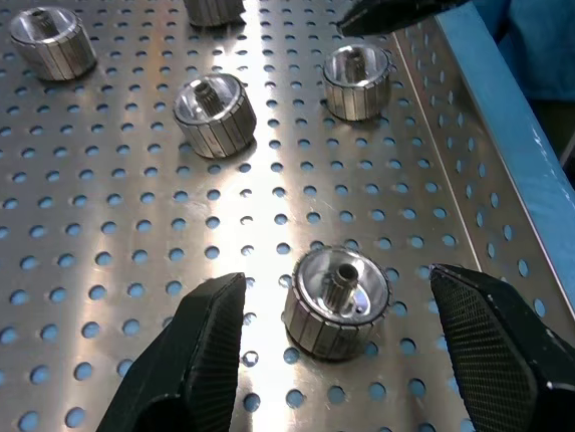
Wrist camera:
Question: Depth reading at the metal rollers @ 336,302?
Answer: About 5.0 in

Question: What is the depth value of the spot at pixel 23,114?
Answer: About 9.0 in

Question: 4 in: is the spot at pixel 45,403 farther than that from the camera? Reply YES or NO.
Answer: YES

